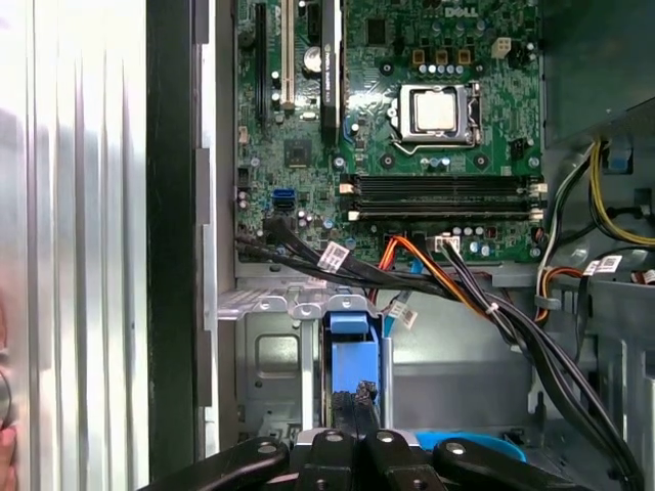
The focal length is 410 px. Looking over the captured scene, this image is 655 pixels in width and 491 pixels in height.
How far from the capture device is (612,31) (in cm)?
25.6

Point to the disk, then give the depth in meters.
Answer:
(348, 325), 0.176 meters

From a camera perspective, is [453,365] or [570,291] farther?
[453,365]

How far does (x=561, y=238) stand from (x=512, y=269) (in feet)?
0.16

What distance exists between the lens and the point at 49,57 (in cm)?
33.6

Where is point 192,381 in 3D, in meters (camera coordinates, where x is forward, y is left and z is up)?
(0.162, 0.054, -0.053)

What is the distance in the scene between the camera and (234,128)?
319mm

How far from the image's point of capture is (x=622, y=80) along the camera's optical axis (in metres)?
0.25

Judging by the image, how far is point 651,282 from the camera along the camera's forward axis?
0.27 meters

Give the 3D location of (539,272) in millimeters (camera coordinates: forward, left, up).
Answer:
(312, -165, -17)

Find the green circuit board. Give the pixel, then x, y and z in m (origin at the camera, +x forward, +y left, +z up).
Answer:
(409, 153), at (0.319, -0.065, 0.076)

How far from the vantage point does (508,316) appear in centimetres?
27.0

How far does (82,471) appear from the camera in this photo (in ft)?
1.10

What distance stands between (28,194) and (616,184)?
0.49 m

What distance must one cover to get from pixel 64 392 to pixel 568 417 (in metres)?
0.37

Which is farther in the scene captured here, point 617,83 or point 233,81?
point 233,81

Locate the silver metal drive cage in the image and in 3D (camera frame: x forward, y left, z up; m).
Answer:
(268, 353), at (0.333, 0.048, -0.085)

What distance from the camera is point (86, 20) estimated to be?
0.34m

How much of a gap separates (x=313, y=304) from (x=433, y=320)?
189 millimetres
